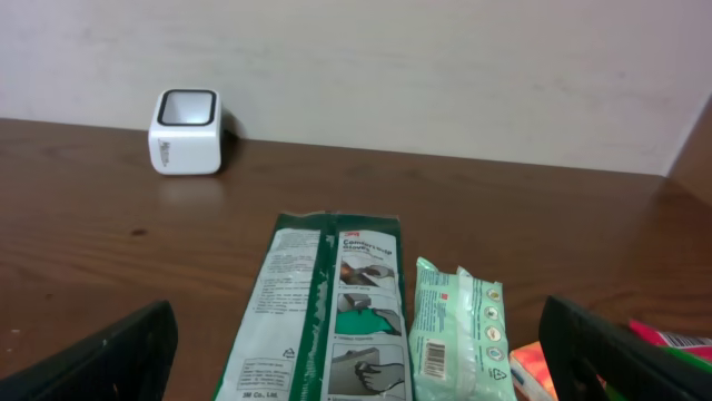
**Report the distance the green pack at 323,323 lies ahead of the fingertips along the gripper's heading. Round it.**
approx. 14 centimetres

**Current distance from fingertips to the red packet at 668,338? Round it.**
approx. 33 centimetres

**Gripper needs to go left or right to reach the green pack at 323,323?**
left

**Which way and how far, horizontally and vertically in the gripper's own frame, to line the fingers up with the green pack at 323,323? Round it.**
2 centimetres left, 13 centimetres down

